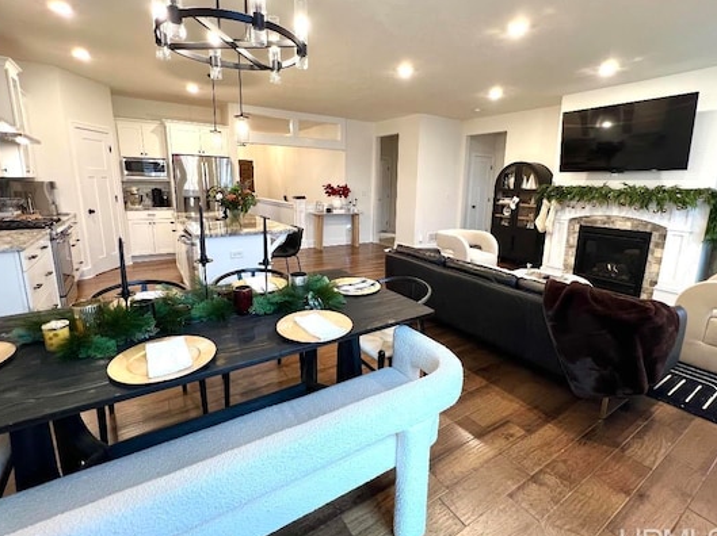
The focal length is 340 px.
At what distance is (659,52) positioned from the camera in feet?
10.5

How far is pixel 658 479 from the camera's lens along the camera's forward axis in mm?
1700

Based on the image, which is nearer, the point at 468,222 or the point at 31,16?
the point at 31,16

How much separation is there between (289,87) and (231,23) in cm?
203

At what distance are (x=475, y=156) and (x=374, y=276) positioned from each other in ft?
13.4

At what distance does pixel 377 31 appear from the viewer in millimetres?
3012

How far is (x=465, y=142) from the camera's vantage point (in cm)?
708

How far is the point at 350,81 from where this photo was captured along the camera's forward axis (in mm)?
4591

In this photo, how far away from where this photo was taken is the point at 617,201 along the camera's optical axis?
4424 millimetres

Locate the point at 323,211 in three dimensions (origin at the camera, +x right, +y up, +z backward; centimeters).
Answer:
(-72, 120, -716)

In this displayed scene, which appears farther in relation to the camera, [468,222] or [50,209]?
[468,222]

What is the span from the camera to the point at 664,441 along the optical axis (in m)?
1.93

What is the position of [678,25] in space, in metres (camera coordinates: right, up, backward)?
(2.68, 2.04, -2.65)

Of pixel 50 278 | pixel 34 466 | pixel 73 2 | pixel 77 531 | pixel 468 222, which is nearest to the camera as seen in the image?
pixel 77 531

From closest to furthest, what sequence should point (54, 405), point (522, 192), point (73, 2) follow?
1. point (54, 405)
2. point (73, 2)
3. point (522, 192)

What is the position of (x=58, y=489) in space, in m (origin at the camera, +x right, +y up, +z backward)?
(-0.90, -0.66, -1.11)

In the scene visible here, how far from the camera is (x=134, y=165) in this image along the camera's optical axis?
589cm

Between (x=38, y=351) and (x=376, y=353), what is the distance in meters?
1.48

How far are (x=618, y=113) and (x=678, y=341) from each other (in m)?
3.58

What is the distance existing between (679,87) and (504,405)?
4456 millimetres

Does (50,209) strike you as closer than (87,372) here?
No

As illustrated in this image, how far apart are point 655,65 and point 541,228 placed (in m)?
2.39

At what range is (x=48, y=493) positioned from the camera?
1096mm
